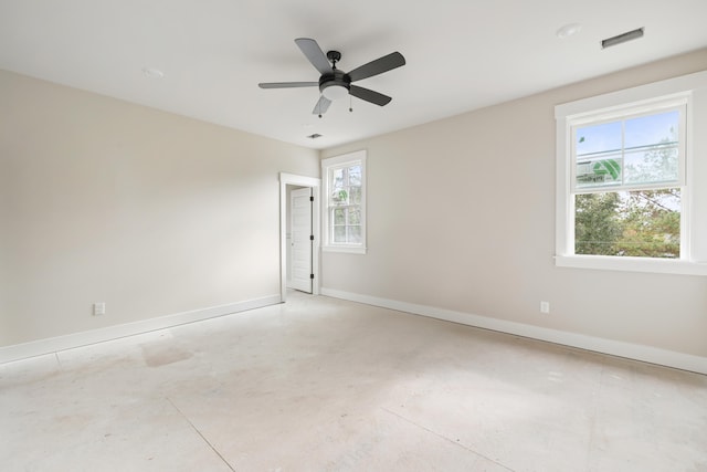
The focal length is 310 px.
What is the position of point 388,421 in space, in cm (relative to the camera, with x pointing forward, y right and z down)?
(208, 23, 124)

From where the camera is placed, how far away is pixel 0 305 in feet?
9.87

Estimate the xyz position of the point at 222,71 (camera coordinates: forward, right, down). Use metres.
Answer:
(3.05, -1.28, -1.61)

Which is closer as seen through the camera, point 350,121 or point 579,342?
point 579,342

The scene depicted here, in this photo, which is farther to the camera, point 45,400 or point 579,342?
point 579,342

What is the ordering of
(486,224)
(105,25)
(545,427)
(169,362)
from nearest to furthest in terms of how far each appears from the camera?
1. (545,427)
2. (105,25)
3. (169,362)
4. (486,224)

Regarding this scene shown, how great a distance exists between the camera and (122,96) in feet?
11.9

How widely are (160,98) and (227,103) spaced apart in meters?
0.75

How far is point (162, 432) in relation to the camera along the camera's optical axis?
6.51ft

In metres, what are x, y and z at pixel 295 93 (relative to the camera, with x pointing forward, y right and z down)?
(3.53, -0.66, -1.61)

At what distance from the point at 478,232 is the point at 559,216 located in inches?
35.8

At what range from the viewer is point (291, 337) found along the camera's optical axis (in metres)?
3.70

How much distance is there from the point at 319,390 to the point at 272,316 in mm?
2291

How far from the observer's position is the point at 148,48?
2.67 meters

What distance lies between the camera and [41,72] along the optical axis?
306 cm

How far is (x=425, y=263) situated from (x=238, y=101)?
10.8 feet

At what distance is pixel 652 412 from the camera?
85.2 inches

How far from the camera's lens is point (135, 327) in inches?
150

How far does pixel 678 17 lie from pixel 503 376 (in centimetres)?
306

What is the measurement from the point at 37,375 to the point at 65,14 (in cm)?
296

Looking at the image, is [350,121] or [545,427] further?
[350,121]

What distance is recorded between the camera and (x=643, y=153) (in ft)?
10.1

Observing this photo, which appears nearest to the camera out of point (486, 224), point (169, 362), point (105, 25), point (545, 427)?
point (545, 427)
